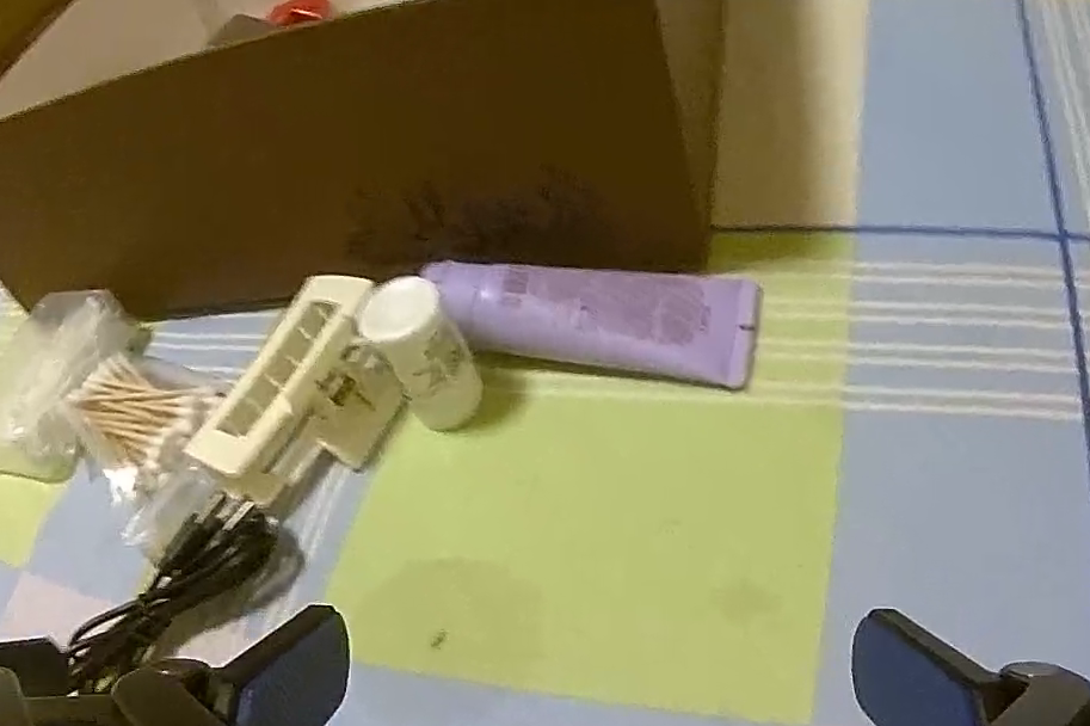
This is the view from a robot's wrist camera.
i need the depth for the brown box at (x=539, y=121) 0.260 meters
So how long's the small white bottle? 0.051 meters
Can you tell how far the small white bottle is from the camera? 0.258 meters
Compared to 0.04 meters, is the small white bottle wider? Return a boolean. false
